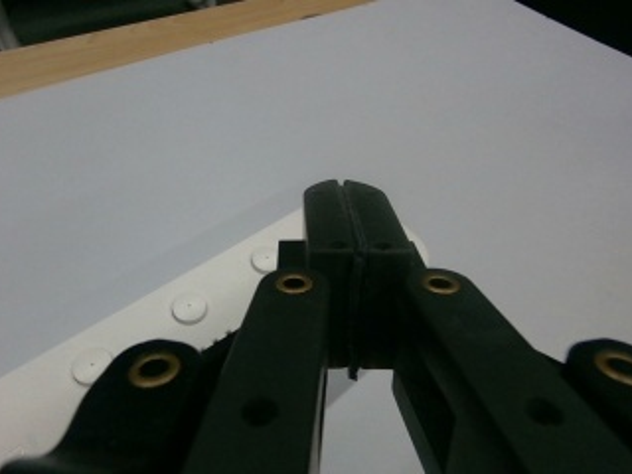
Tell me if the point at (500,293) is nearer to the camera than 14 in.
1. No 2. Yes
2
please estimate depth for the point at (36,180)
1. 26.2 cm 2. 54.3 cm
1
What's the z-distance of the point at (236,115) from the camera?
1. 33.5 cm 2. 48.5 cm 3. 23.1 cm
1
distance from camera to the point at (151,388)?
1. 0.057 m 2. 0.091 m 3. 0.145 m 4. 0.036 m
1
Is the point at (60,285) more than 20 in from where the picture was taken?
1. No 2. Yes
1
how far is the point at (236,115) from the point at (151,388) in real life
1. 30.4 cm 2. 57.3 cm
1
